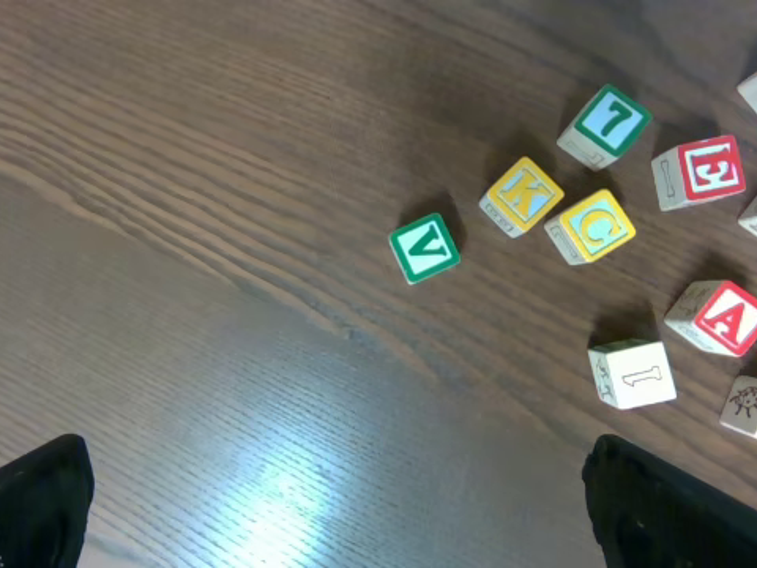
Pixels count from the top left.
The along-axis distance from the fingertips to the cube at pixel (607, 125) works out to twenty-one centimetres.
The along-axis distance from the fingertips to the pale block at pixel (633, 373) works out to fifteen centimetres.
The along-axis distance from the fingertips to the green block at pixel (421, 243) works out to nineteen centimetres.
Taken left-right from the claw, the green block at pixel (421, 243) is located five centimetres right.
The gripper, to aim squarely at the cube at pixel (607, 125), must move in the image up.
